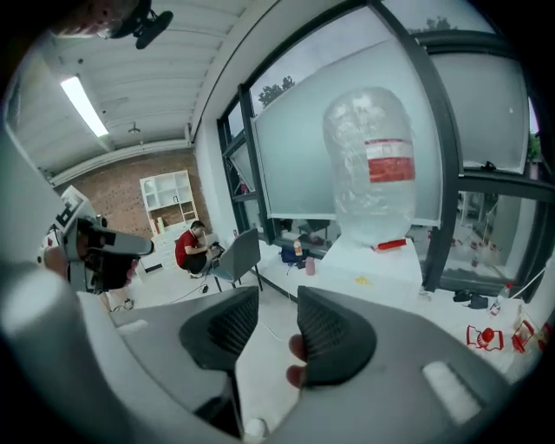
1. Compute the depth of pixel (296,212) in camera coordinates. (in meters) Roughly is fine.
1.4
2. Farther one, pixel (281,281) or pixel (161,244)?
pixel (161,244)
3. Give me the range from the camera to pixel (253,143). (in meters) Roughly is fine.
1.5
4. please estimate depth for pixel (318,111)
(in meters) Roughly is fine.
0.8
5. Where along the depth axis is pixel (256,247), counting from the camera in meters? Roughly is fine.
1.2
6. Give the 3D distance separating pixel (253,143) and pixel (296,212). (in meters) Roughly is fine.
1.0
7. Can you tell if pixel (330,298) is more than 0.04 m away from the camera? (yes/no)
Yes.
